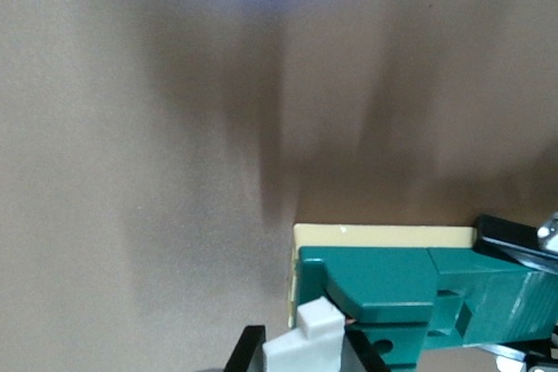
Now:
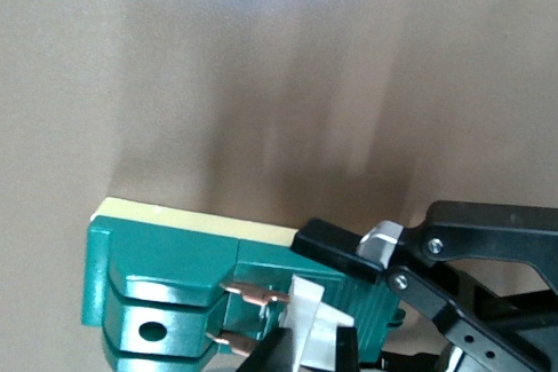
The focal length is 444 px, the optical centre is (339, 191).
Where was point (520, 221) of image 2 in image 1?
out of view
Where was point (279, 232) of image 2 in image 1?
[456, 234]
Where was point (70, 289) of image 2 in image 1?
[264, 306]
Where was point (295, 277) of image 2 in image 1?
[491, 279]
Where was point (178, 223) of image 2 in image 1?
[368, 241]
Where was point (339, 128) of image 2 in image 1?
[506, 128]
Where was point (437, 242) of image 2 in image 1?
out of view
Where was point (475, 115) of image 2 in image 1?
out of view
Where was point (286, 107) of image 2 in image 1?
[457, 116]
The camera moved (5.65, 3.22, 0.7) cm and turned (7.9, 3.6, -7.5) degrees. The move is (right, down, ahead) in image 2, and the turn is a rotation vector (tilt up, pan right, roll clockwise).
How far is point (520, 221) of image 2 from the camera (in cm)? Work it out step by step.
Match in image 1: out of view, so can't triangulate
Depth by eye ≈ 14.5 cm
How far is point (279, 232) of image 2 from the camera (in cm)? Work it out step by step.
Match in image 1: (456, 234)
Lens distortion: small
With the camera's turn undone = (456, 234) rotated by (-7.9, -3.6, 7.5) degrees = (419, 309)
Parallax in x = 419 - 279 = 140 px
Pixels from centre = 419 - 339 = 80 px
Depth = (focal length * move right - pixels from centre * move ahead) / parallax = (444 * 5.65 - 80 * 0.7) / 140 = (2508.6 - 56) / 140 = 2452.6 / 140 = 17.5 cm
